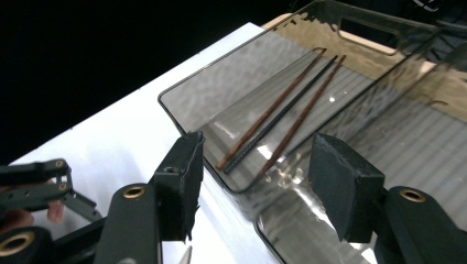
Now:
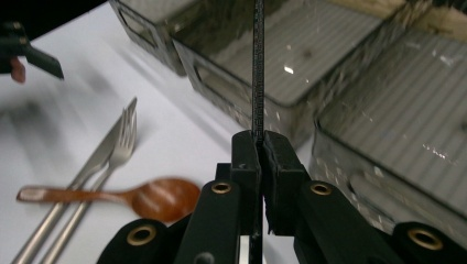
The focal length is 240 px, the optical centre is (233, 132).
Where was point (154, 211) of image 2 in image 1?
out of view
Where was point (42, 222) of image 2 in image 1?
out of view
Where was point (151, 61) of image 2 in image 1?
[209, 180]
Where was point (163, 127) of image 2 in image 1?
out of view
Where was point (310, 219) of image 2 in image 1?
on the gripper
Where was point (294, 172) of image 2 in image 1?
on the gripper
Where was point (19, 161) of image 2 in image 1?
out of view
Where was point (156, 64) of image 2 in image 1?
[216, 188]
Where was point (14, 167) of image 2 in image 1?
out of view
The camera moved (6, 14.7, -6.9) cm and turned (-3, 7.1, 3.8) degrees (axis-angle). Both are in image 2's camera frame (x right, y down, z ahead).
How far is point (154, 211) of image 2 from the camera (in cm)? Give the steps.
Match in image 1: out of view, so can't triangulate
Depth by eye ≈ 19.8 cm
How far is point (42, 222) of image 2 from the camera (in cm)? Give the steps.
Match in image 1: out of view, so can't triangulate
Depth by eye ≈ 22.0 cm
